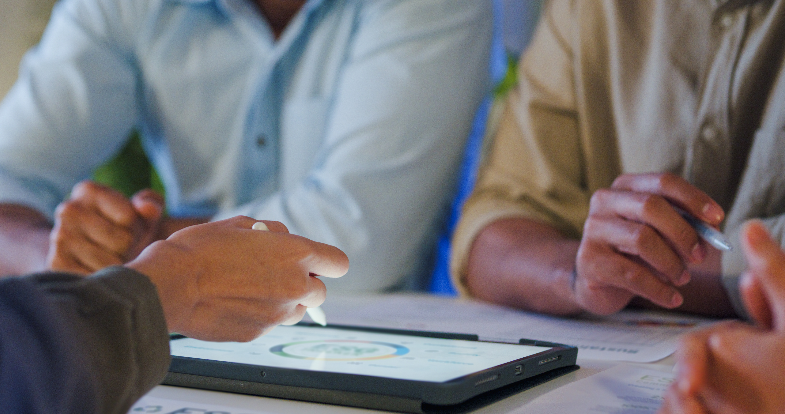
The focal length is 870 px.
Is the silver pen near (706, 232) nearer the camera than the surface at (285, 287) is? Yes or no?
No.

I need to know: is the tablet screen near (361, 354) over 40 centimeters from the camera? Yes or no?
Yes.

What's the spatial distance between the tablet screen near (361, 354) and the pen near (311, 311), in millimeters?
42 millimeters.

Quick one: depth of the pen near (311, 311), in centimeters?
56.1 centimeters.

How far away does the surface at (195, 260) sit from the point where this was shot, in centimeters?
46.6 centimeters.

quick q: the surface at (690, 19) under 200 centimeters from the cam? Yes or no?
Yes.

